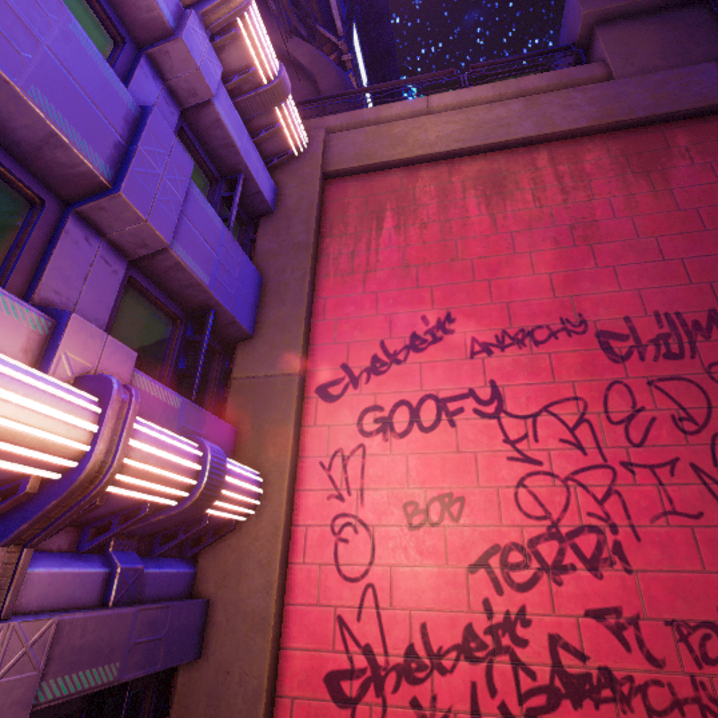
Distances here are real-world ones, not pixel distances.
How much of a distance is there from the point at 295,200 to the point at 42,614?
7716 mm

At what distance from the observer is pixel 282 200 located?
907cm

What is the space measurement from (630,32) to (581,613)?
12.2 meters

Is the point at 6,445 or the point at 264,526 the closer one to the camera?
the point at 6,445

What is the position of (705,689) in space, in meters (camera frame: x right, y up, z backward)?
(3.72, -3.54, -4.56)

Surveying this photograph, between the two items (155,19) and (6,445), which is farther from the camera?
(155,19)

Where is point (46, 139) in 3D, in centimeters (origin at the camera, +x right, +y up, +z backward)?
(-299, 211, -412)

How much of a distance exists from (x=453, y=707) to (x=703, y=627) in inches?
117

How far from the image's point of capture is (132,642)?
456 centimetres

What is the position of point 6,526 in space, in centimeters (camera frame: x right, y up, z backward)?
(-274, -130, -343)

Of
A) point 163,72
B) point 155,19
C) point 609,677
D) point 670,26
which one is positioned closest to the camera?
point 609,677

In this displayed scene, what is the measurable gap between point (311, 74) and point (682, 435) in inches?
778

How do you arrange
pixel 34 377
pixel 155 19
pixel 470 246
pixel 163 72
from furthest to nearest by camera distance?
pixel 470 246 → pixel 163 72 → pixel 155 19 → pixel 34 377

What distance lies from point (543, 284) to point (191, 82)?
6.40 meters

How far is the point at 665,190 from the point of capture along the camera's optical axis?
7327mm

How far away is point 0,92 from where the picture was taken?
3.73m

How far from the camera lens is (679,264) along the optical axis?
667cm

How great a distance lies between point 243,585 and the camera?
232 inches

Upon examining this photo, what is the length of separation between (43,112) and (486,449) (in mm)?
6345

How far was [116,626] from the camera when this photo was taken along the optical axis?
4.38 meters

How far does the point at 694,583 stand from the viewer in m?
4.95

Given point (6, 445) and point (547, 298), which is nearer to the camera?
point (6, 445)

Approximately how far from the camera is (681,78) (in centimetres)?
807
